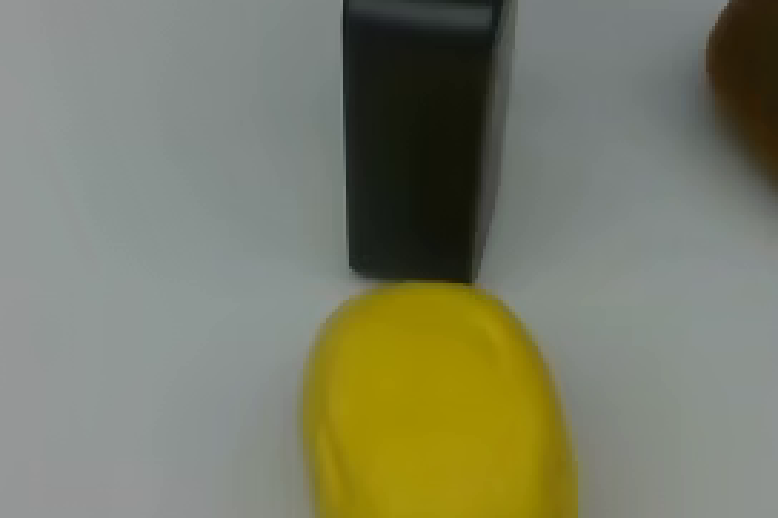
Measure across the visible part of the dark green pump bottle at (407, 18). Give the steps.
Real size ≈ 3.5 cm
Opposite edges: (345, 13), (513, 28)
Size in pixels = √((513 − 345)² + (28 − 13)²) = 169 px
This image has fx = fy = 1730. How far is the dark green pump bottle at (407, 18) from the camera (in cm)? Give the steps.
Depth = focal length × real size / size in pixels = 1730 × 3.5 / 169 = 35.8 cm
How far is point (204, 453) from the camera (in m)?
0.41
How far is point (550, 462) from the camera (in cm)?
36.7
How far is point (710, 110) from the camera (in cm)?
48.2
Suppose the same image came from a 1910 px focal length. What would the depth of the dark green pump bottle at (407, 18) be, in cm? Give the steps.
Depth = focal length × real size / size in pixels = 1910 × 3.5 / 169 = 39.6 cm
